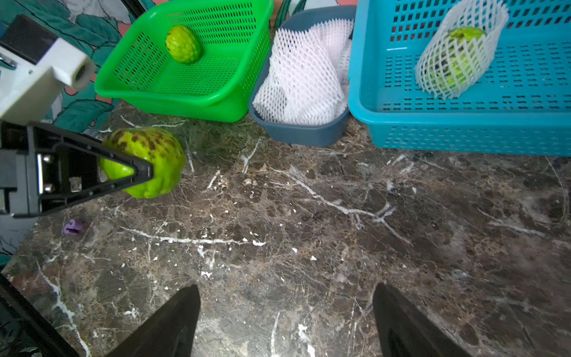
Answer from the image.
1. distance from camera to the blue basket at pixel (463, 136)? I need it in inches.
9.0in
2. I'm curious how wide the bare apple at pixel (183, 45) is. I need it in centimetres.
7.8cm
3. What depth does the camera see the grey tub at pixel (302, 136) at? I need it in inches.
12.0in
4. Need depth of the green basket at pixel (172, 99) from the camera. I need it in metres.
0.330m
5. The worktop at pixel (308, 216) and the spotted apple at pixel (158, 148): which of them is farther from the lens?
The worktop
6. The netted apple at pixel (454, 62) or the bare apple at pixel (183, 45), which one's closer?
The netted apple
